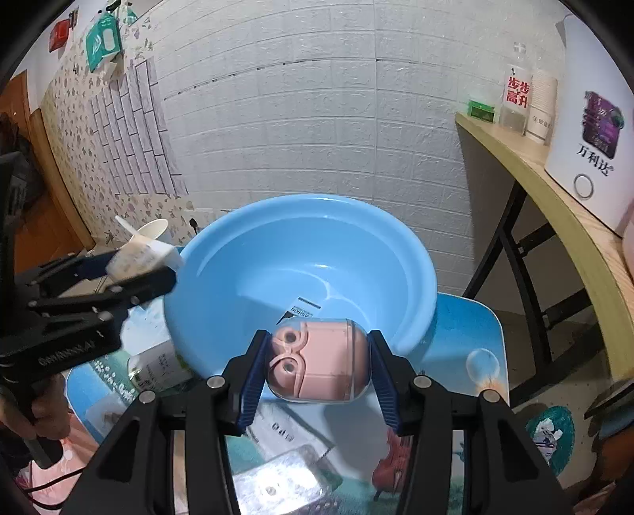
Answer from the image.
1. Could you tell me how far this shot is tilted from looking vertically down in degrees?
48
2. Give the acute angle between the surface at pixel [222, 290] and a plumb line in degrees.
19
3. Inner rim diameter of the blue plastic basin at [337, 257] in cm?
23.3
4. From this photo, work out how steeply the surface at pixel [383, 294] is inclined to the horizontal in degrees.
67
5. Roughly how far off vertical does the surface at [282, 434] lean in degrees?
79
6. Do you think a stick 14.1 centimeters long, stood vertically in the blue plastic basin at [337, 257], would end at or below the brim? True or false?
False
